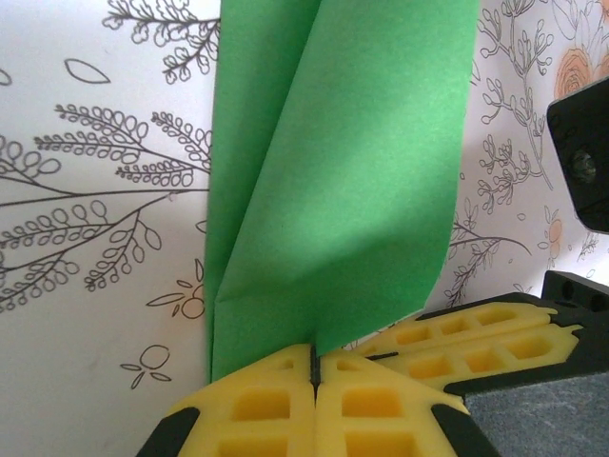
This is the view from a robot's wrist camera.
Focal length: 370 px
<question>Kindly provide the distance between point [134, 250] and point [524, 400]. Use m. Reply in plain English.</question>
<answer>The straight-line distance between point [134, 250] and point [524, 400] is 0.084 m.</answer>
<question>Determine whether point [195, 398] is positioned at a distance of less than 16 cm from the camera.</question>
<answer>yes</answer>
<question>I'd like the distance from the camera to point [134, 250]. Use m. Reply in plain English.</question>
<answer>The range from the camera to point [134, 250] is 0.075 m.</answer>
